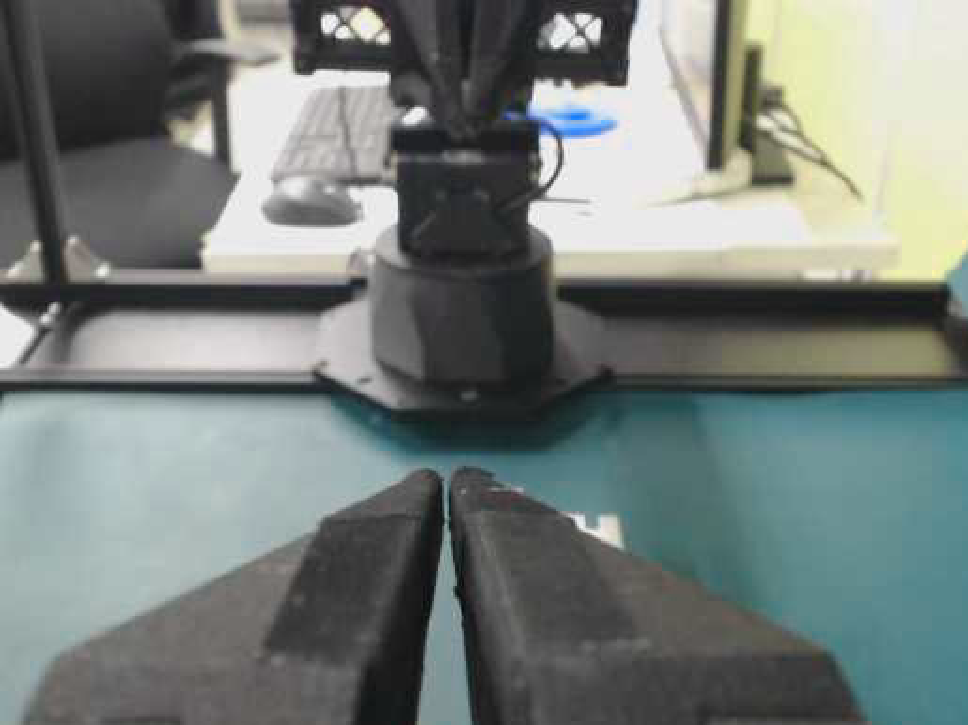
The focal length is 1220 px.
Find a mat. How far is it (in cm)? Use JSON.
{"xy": [784, 524], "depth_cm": 59.6}
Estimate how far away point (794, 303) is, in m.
0.82
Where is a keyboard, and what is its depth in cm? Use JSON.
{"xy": [341, 132], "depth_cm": 125.4}
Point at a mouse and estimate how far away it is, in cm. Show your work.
Pixel: (312, 198)
Edge pixels: (265, 200), (354, 200)
Apparent size = 354 - 265 = 89 px
Real size ≈ 7.5 cm
Distance = focal length · real size / apparent size = 1220 · 7.5 / 89 = 102.8 cm
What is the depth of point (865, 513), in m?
0.61
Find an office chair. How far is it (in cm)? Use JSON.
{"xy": [143, 192], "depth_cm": 174.2}
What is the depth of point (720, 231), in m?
1.04
